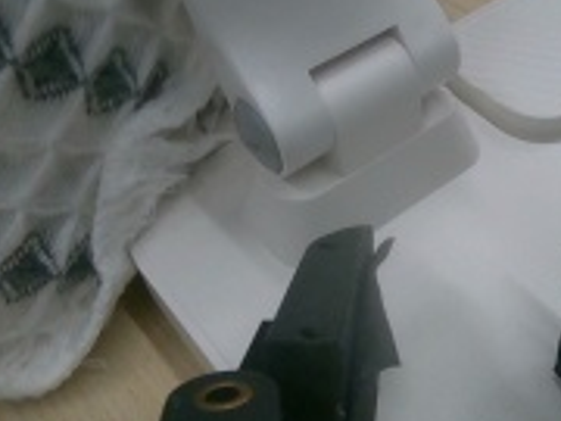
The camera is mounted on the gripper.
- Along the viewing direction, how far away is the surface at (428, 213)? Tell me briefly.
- That's 12.6 cm.
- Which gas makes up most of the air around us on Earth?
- Nitrogen
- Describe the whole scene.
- A white plastic object with a hinged joint and a pale cable sits on a white surface. A textured whitish cloth with dark diamond patterns lies to the left, with light wood showing beneath. Black gripper parts reach in from the bottom.
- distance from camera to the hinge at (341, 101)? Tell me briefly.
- The camera is 11.0 cm from the hinge at (341, 101).
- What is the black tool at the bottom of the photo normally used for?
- Gripping and picking things up
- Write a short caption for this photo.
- Black gripper near a white hinged device
